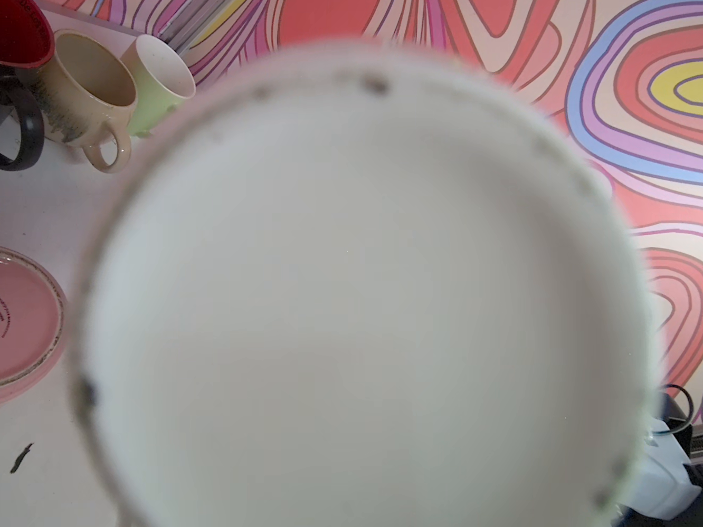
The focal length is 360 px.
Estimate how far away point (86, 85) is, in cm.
41.1
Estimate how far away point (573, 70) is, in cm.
50.8
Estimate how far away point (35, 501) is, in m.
0.26
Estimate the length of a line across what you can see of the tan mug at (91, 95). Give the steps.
Physical size: about 11.0 cm
Endpoints: (58, 142), (118, 59)
Size in the image = sqrt((118 - 58)^2 + (142 - 59)^2) = 102 px
